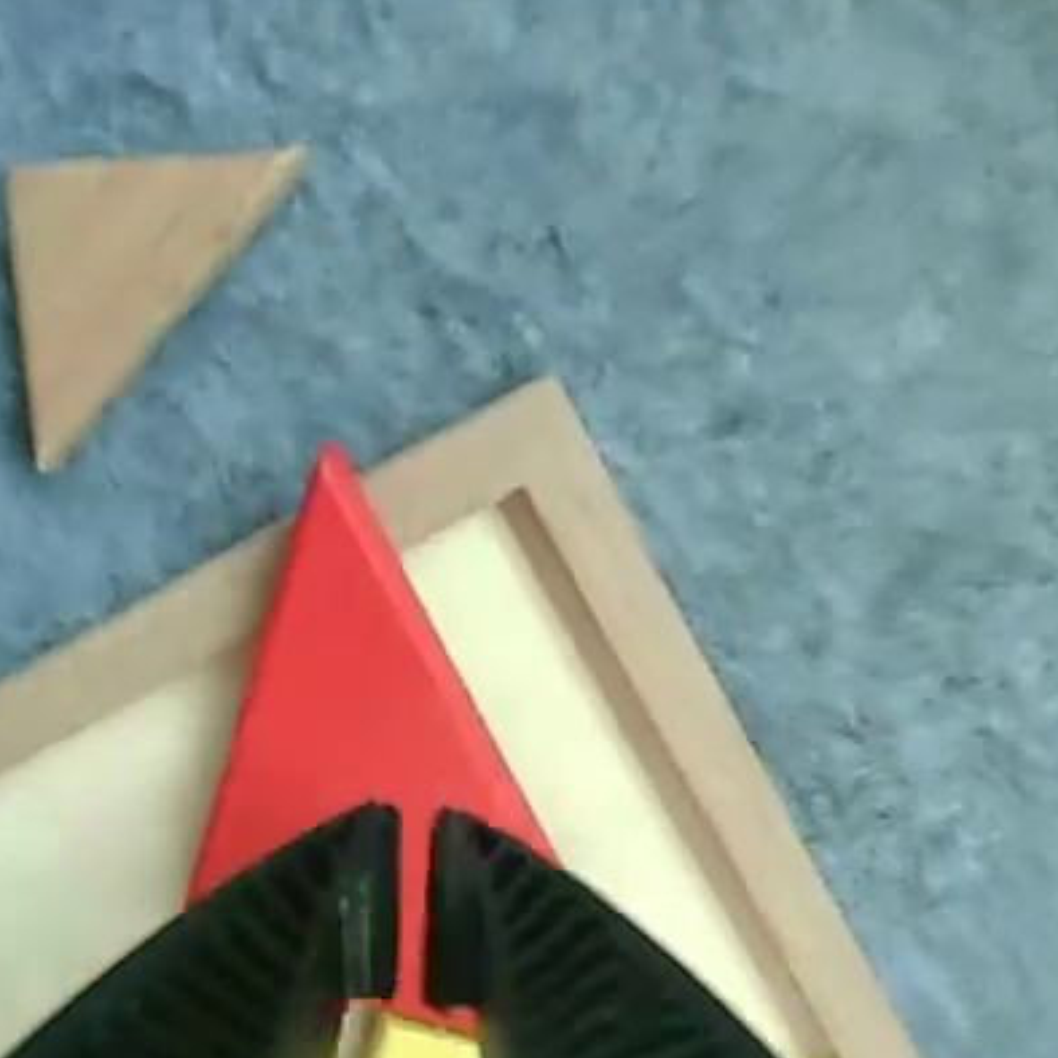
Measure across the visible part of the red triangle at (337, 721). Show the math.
True span ≈ 3.3 cm
Edges: (244, 695), (510, 772)
Span in the image = √((510 - 244)² + (772 - 695)²) = 277 px
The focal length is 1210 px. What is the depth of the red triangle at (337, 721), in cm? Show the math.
Distance from the camera = focal length · true span / span in the image = 1210 · 3.3 / 277 = 14.4 cm
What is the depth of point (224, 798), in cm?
14.6
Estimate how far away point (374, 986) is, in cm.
11.5
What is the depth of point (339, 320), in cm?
14.8
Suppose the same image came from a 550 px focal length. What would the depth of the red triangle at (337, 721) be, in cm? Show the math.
Distance from the camera = focal length · true span / span in the image = 550 · 3.3 / 277 = 6.6 cm
